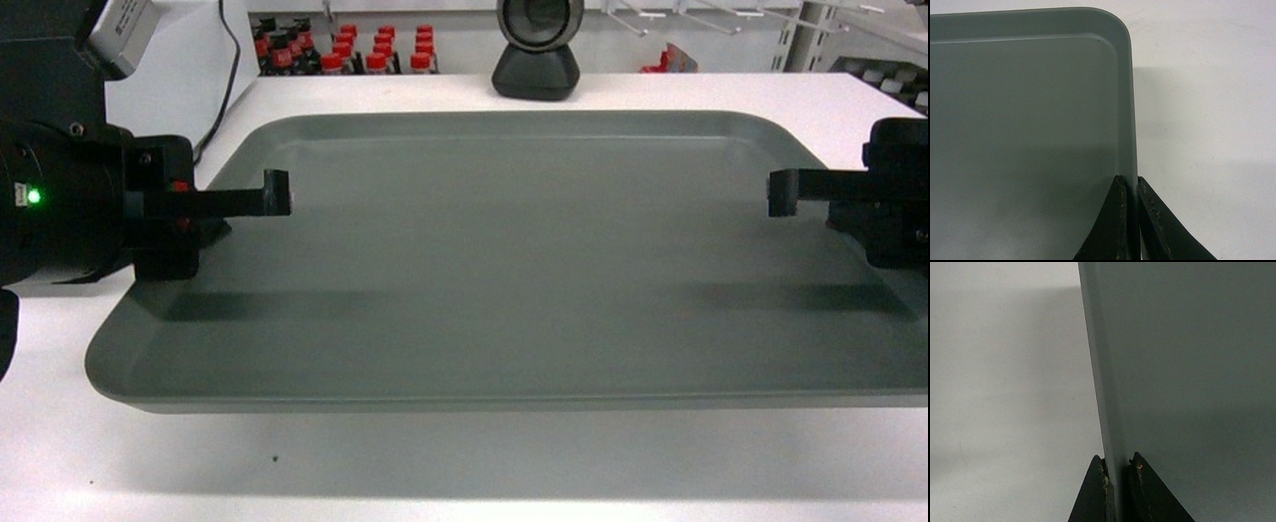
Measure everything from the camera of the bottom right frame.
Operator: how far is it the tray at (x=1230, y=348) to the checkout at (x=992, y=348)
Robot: 13.1 cm
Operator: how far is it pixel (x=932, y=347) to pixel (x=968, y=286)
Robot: 5.0 cm
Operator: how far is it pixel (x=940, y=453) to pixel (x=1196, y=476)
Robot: 12.4 cm
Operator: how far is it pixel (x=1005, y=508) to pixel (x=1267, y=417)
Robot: 11.6 cm
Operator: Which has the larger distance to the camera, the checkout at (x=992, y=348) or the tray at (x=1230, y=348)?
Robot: The checkout
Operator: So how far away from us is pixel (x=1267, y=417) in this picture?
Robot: 11.8 cm
